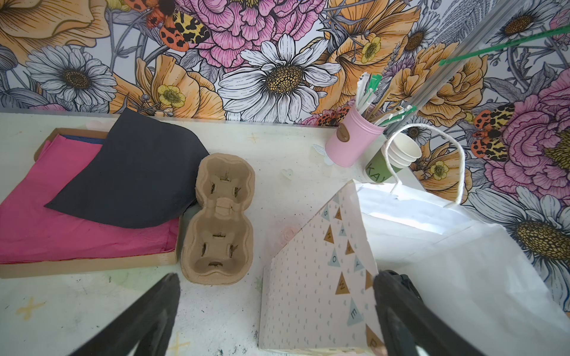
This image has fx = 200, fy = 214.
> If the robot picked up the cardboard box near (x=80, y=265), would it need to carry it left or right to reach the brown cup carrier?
right
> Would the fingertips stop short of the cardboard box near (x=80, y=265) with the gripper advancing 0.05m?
yep
